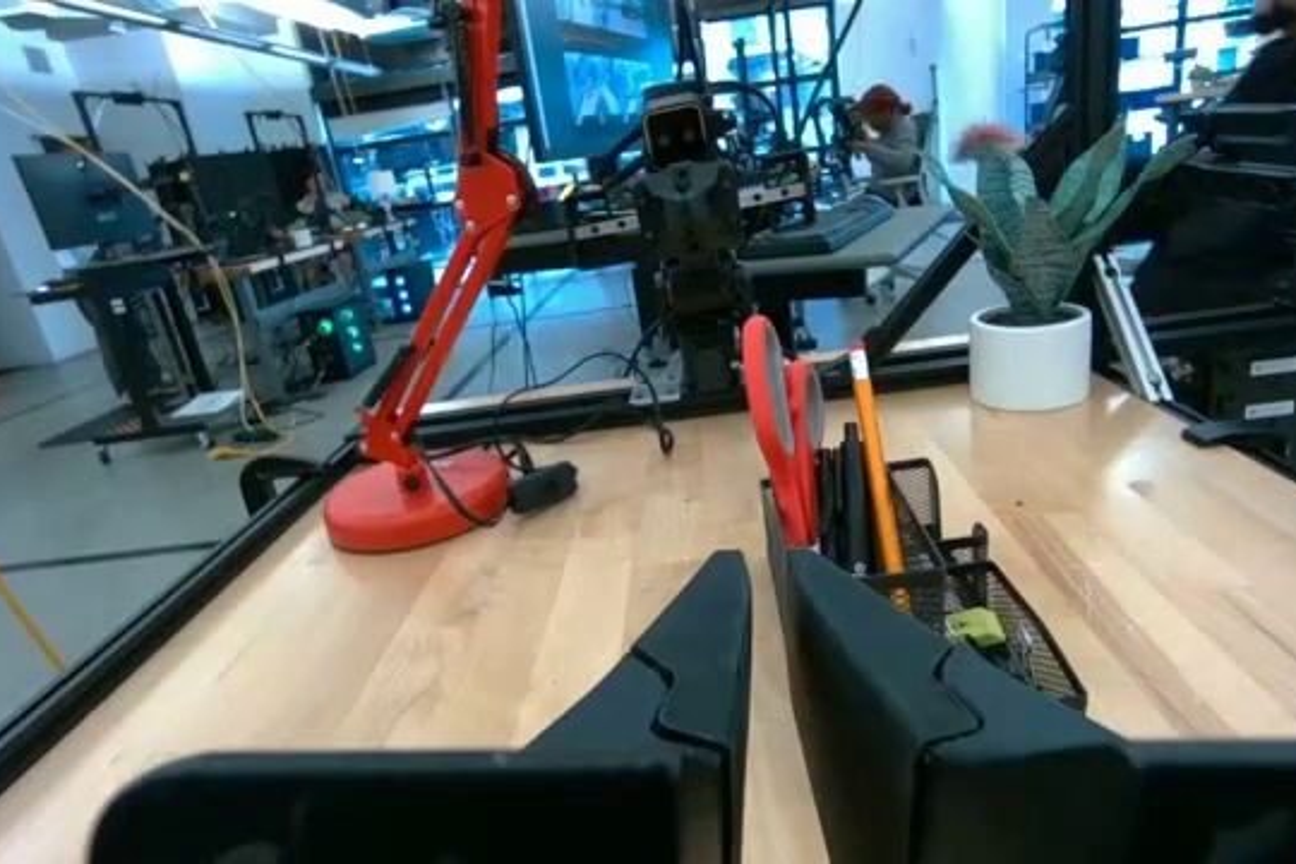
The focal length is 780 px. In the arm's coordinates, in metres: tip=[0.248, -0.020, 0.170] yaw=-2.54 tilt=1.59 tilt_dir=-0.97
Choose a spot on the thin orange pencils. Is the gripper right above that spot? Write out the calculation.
Thin orange pencils: pixel (870, 445)
Spot straight below the gripper: below the image
Error right in the image ≈ 0.059 m
Error up in the image ≈ 0.203 m
Image right, in the arm's axes = (cos(yaw), sin(yaw)) = (cos(-2.54), sin(-2.54)) = (-0.824, -0.566)
Image up, in the arm's axes = (-sin(yaw), cos(yaw)) = (0.566, -0.824)
Move = error right × image right + error up × image up = 0.059 × (-0.824, -0.566) + 0.203 × (0.566, -0.824) = (0.066, -0.201) m
New position = tip + move = (0.248, -0.020) + (0.066, -0.201) = (0.314, -0.221) m
Distance to move = √(0.066² + (-0.201)²) = 0.212 m
Lined up (within 0.02 m)? 0.212 ≥ 0.02, so no
